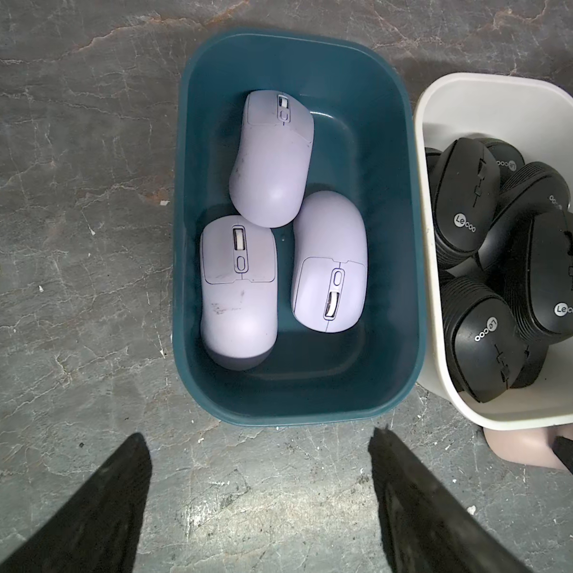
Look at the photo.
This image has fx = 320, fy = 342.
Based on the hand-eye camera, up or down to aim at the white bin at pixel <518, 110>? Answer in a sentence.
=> In this camera frame, the fingers aim at the white bin at pixel <518, 110> once they move up.
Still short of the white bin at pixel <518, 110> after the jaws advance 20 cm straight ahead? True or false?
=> True
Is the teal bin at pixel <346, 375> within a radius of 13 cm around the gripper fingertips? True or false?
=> False
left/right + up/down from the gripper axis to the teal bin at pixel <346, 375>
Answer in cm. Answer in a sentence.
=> The sideways and vertical offset from the gripper's axis to the teal bin at pixel <346, 375> is 6.8 cm right and 9.5 cm down.
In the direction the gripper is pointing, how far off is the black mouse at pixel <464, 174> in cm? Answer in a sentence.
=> Along the tool axis, the black mouse at pixel <464, 174> sits beyond the tool tip by 18.6 cm.
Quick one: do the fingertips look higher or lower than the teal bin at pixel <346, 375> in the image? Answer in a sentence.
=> In the image, the fingertips appear lower than the teal bin at pixel <346, 375>.
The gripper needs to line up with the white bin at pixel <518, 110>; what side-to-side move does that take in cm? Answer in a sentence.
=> Compared with the fingertips, the white bin at pixel <518, 110> sits off to the side by 22.2 cm right.
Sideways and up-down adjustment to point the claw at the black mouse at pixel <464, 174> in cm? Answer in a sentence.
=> For a straight-on approach to the black mouse at pixel <464, 174>, shift the end effector 15.4 cm right and 4.1 cm up.
